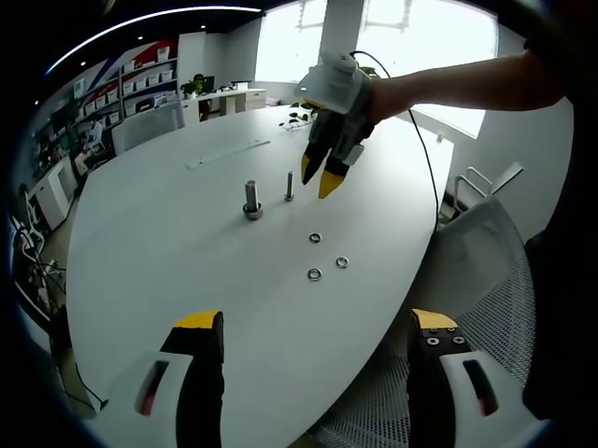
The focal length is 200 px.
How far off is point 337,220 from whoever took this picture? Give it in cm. 35.5 cm
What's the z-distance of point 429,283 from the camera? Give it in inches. 10.7 in
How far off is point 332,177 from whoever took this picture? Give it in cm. 25.9 cm
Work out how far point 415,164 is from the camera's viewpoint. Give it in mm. 648 mm
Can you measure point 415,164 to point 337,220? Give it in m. 0.510 m
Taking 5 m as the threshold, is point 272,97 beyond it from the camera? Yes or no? no
